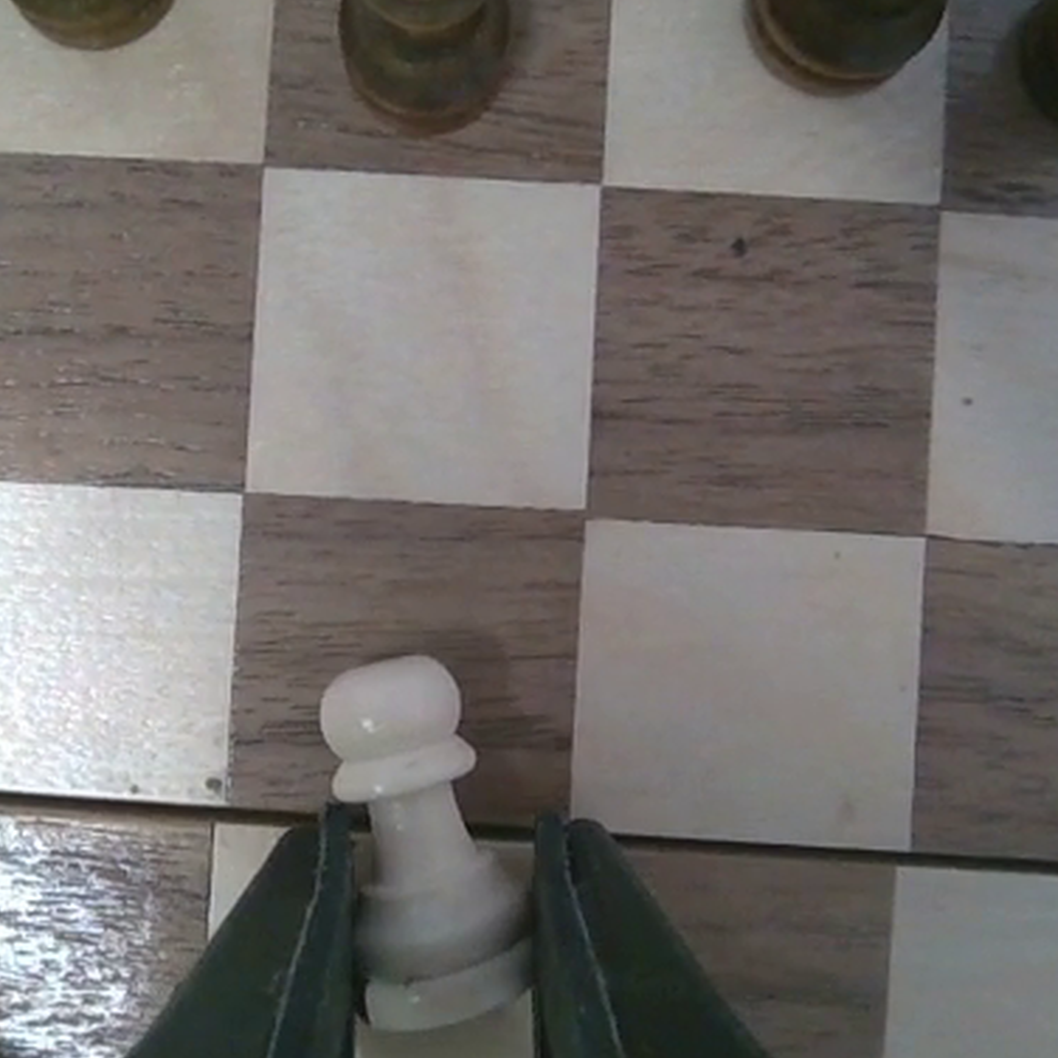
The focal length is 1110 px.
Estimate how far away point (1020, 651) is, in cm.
9.8
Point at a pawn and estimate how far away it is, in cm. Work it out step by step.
Position in the image: (440, 924)
Opposite edges: (401, 660), (455, 1022)
Apparent size = √((455 − 401)² + (1022 − 660)²) = 366 px
Actual size ≈ 2.8 cm
Depth = focal length × actual size / apparent size = 1110 × 2.8 / 366 = 8.5 cm
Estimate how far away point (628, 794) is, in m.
0.098
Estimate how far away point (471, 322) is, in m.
0.099
